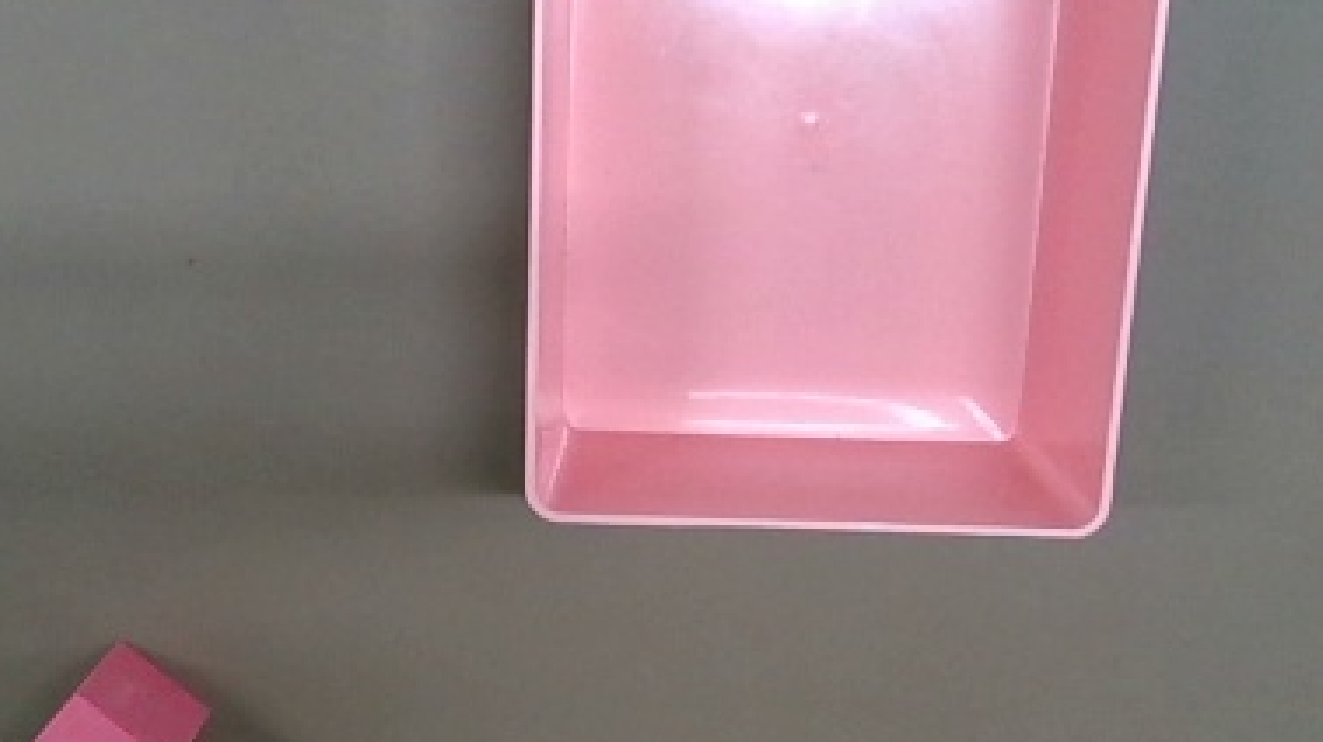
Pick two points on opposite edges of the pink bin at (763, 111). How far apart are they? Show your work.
Actual size ≈ 25.2 cm
Edge pixels: (538, 106), (1151, 121)
Apparent size = √((1151 - 538)² + (121 - 106)²) = 613 px
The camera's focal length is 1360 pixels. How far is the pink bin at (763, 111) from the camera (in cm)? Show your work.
Distance = focal length × actual size / apparent size = 1360 × 25.2 / 613 = 55.9 cm
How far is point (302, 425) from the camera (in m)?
0.663
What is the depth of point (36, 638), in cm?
69.5
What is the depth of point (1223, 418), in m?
0.648
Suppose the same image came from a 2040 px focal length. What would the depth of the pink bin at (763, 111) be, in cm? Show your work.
Distance = focal length × actual size / apparent size = 2040 × 25.2 / 613 = 83.9 cm
